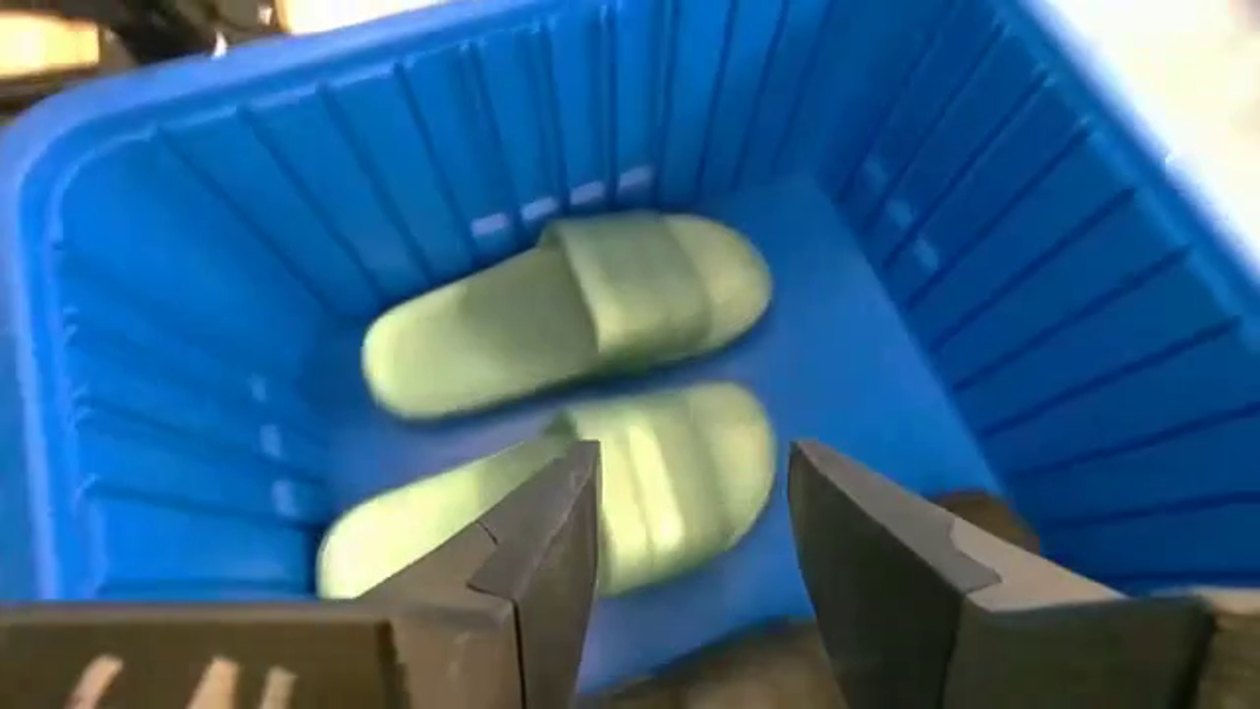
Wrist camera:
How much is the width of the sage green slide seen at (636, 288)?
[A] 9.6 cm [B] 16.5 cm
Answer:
A
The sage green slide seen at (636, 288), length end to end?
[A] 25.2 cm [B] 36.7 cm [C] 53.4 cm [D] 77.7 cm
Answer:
A
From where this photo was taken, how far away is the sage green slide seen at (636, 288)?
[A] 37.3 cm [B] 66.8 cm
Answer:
A
